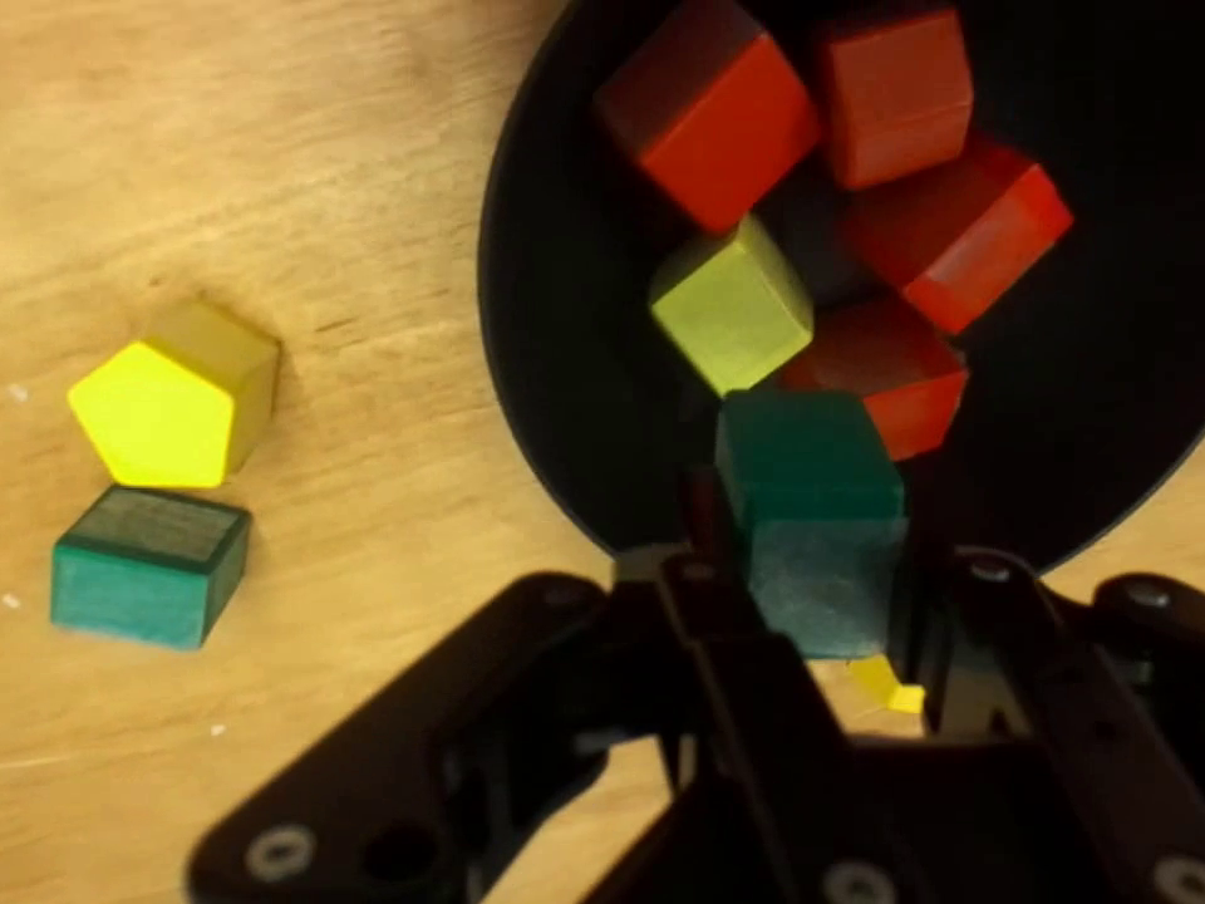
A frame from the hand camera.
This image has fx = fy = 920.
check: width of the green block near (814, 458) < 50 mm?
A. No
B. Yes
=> B
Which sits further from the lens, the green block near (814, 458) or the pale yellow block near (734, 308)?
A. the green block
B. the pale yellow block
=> B
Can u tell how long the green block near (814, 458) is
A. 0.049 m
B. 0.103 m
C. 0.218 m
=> A
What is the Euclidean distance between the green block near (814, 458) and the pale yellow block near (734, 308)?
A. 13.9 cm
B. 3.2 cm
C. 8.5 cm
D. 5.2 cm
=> C
